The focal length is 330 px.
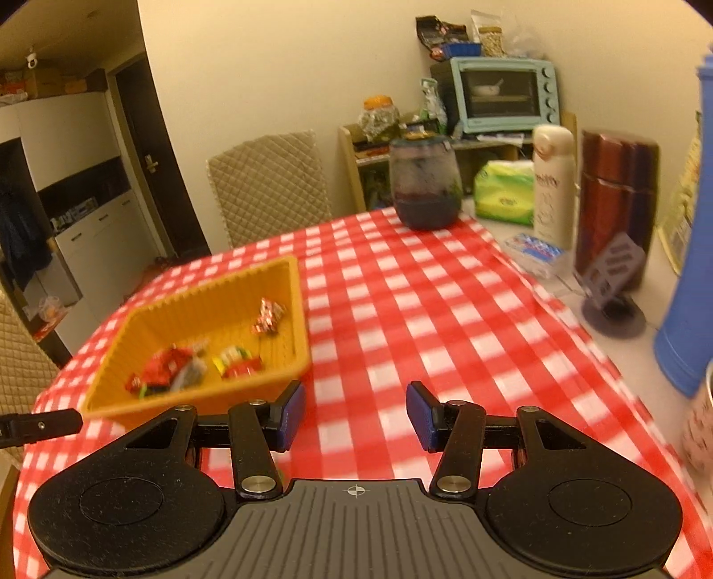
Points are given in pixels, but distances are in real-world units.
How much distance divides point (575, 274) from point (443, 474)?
1.448ft

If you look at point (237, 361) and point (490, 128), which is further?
point (490, 128)

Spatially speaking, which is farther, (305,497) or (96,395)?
(96,395)

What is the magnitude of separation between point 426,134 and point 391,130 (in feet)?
2.383

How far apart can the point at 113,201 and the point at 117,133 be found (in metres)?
0.739

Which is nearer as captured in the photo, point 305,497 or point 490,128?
point 305,497

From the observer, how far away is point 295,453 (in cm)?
26.6

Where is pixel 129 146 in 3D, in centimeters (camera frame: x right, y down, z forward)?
(-218.0, -155.7, 237.7)

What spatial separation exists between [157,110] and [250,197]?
2.354 meters

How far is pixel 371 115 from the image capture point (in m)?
1.111

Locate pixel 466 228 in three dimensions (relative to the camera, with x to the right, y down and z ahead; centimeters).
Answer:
(19.3, -13.9, 55.0)

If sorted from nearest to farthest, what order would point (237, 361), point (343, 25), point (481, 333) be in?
point (481, 333), point (237, 361), point (343, 25)

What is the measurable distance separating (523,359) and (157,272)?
311.3 centimetres

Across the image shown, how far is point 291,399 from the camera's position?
4.22 inches

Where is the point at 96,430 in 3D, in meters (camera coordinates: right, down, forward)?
(-0.342, 0.162, 0.316)

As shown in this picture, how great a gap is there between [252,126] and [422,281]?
120.1 cm

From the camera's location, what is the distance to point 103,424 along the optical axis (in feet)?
1.065

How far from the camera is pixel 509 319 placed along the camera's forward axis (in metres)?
0.344

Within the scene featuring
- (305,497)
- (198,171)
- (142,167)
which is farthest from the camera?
(142,167)

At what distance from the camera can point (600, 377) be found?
0.248 metres

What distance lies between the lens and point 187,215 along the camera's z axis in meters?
2.934

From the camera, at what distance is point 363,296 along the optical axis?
439 mm

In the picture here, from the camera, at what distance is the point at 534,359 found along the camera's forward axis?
291mm
